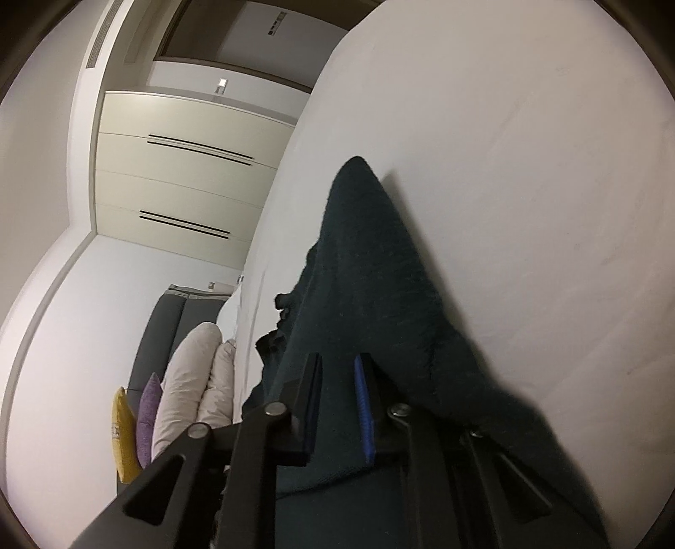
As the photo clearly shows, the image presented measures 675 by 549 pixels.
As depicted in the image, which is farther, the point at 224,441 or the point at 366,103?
the point at 366,103

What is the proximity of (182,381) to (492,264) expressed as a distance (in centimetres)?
99.9

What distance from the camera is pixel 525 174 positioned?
62 millimetres

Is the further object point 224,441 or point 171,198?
point 171,198

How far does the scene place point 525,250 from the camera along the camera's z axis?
61 mm

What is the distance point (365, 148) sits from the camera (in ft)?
0.63

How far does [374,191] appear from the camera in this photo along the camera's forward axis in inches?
5.33

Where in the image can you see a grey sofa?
(164, 330)

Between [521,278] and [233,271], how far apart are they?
8.980ft

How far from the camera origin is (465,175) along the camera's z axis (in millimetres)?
88

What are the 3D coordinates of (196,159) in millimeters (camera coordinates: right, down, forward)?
(-1168, -1095, 1723)

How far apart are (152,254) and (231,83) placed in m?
1.87

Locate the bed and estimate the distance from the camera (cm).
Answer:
(527, 169), 6.0 cm

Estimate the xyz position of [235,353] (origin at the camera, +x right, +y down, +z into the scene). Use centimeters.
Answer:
(-42.4, 25.5, 100.4)

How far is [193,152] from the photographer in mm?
1670

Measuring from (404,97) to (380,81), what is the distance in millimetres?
80

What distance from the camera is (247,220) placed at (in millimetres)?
2238

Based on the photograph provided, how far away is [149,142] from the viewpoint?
1.48 metres

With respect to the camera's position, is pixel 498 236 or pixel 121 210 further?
pixel 121 210
